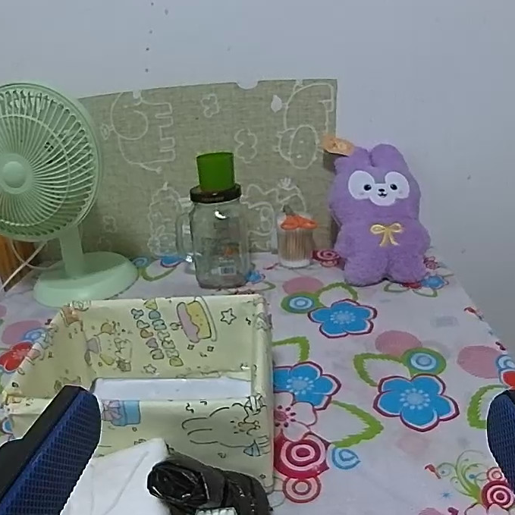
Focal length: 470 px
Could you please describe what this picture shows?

The picture shows a light green fan, a glass jar with a green cup on top, a small clear container, a purple plush toy and a pale yellow fabric box on a floral-patterned cloth, with parts of a gripper at the lower edges.

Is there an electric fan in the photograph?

Yes, an electric fan is visible on the left side.

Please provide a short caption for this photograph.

Household items on a floral-covered surface

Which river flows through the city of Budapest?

The Danube

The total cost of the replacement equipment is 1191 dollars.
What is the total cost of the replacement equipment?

The total cost of the replacement equipment is 1191 dollars.

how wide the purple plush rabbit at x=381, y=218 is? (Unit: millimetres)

~125 millimetres.

